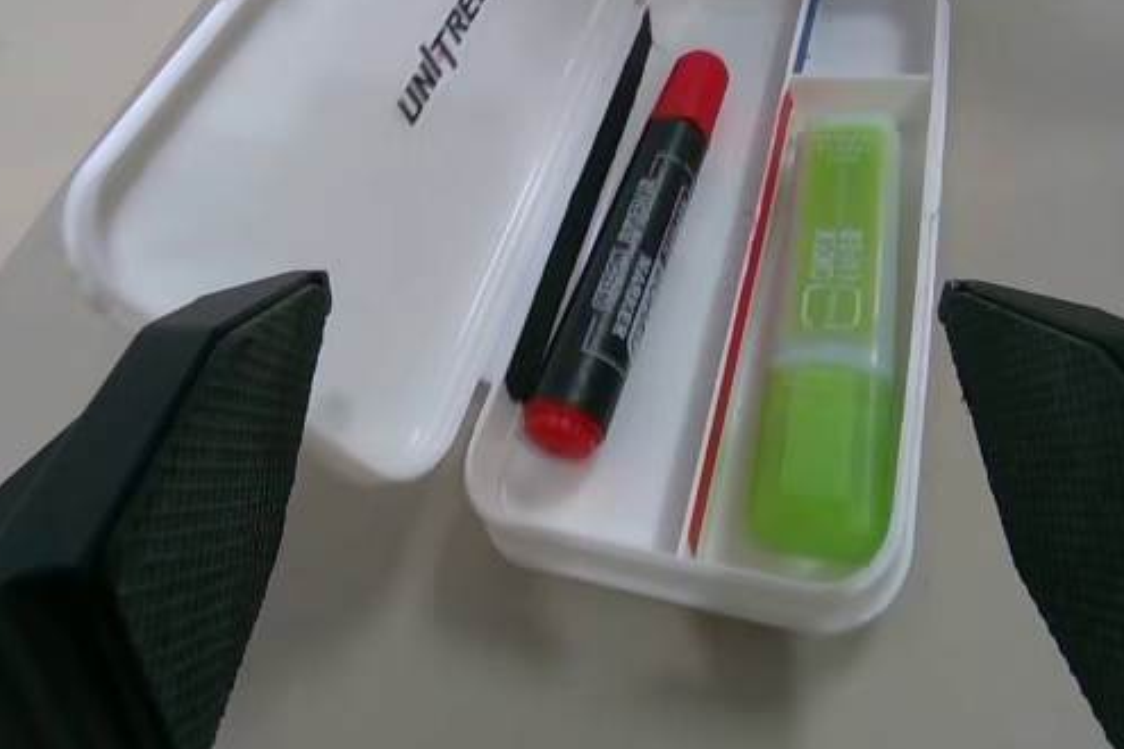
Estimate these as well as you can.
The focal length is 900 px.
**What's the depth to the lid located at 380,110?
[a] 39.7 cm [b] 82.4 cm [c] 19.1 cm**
[c]

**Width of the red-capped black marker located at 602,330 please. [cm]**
1.8 cm

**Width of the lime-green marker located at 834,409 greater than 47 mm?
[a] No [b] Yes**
[a]

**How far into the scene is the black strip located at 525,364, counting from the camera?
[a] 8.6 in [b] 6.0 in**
[a]

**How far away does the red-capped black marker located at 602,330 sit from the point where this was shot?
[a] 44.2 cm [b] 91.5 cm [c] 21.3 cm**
[c]

